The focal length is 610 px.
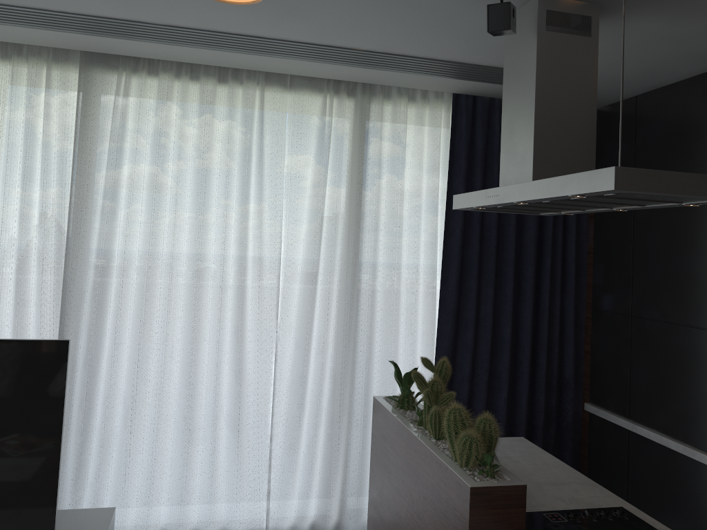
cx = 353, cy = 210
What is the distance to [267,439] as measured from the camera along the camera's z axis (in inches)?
131

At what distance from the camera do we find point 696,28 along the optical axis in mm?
2414

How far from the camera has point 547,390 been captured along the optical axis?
3683 millimetres

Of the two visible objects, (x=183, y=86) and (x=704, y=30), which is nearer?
(x=704, y=30)

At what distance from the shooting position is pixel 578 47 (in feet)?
7.20

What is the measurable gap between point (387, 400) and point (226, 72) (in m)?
1.95

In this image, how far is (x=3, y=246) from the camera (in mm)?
3073

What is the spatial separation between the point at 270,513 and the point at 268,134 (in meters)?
2.08

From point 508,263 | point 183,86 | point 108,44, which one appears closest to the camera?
point 108,44

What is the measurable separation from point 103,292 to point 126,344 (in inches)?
12.1

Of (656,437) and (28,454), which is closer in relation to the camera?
(28,454)

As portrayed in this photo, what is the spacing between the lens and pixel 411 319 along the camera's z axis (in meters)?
3.54

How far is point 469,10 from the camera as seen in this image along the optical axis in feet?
7.68

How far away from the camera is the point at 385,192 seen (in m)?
3.58

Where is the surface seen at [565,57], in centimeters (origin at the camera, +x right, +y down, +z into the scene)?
(76, -55, 218)

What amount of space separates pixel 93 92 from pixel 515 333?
9.01 feet

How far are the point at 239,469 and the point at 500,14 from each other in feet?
8.54

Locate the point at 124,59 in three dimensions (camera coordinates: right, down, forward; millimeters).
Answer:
(-1216, -806, 3240)

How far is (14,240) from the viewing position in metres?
3.12

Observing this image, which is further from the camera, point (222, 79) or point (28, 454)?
point (222, 79)

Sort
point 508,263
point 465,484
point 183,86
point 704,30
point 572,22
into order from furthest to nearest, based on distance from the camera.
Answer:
point 508,263 > point 183,86 > point 704,30 > point 572,22 > point 465,484

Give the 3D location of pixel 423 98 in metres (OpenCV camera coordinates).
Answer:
(0.41, -0.67, 3.61)

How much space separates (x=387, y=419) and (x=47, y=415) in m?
1.27
